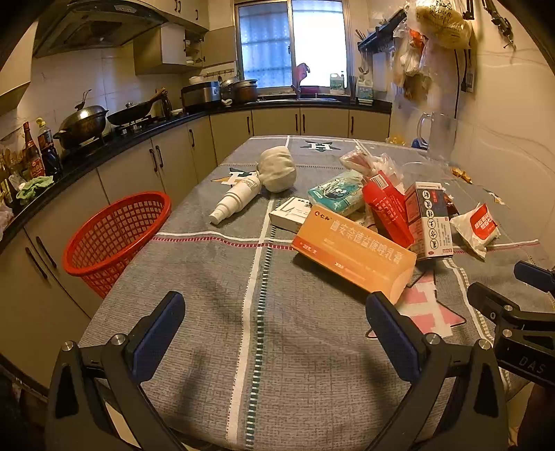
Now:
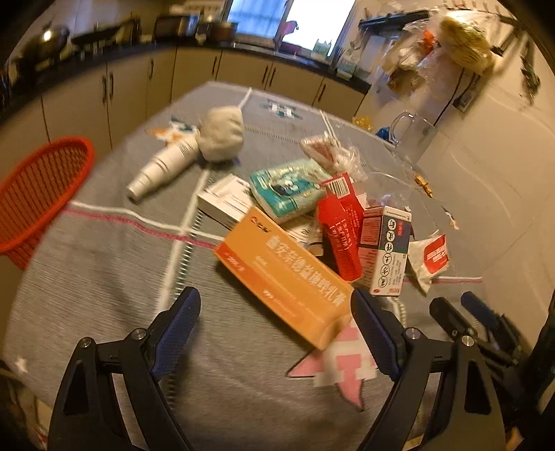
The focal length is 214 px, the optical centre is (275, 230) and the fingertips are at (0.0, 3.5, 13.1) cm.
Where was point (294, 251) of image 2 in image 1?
[352, 228]
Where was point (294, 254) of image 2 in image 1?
[353, 230]
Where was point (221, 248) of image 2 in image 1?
[295, 240]
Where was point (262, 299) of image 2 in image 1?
[335, 270]
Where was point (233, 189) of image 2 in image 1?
[296, 205]
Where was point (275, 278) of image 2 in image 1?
[343, 252]
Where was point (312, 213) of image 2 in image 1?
[363, 209]
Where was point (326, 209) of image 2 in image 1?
[369, 192]
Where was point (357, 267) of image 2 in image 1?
[408, 236]
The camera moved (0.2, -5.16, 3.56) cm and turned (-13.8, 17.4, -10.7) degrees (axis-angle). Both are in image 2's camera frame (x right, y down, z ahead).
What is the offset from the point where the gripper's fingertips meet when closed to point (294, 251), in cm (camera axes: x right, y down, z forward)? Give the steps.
Same point in image 1: (352, 228)
Lens distortion: small
With the camera's turn undone = (352, 228) rotated by (13.8, -17.4, 10.7) degrees = (289, 185)
Disparity in y = 185 - 251 = -66 px
Pixels from centre = 185 - 230 = -45 px
Depth = (focal length * move down - pixels from centre * move ahead) / disparity = (214 * (-5.16) - (-45) * 3.56) / (-66) = (-1104.24 - (-160.2)) / (-66) = -944.04 / (-66) = 14.3 cm
Right of the camera = (x - centre x) * depth / focal length = (294 - 275) * 14.3 / 214 = 1.3 cm
Down from the camera = (y - centre y) * depth / focal length = (251 - 230) * 14.3 / 214 = 1.4 cm
Offset = (right, down, depth) - fingertips = (1.3, 1.4, 14.3) - (0.0, 3.5, 13.1) = (1.3, -2.1, 1.2) cm
If I closed now, would that point be between the fingertips? no
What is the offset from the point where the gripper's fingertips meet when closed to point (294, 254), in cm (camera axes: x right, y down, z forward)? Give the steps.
Same point in image 1: (353, 230)
Lens distortion: small
With the camera's turn undone = (353, 230) rotated by (13.8, -17.4, 10.7) degrees = (289, 187)
Disparity in y = 187 - 254 = -67 px
Pixels from centre = 187 - 230 = -43 px
Depth = (focal length * move down - pixels from centre * move ahead) / disparity = (214 * (-5.16) - (-43) * 3.56) / (-67) = (-1104.24 - (-153.08)) / (-67) = -951.16 / (-67) = 14.2 cm
Right of the camera = (x - centre x) * depth / focal length = (294 - 275) * 14.2 / 214 = 1.3 cm
Down from the camera = (y - centre y) * depth / focal length = (254 - 230) * 14.2 / 214 = 1.6 cm
Offset = (right, down, depth) - fingertips = (1.3, 1.6, 14.2) - (0.0, 3.5, 13.1) = (1.3, -1.9, 1.1) cm
If I closed now, would that point be between the fingertips? maybe
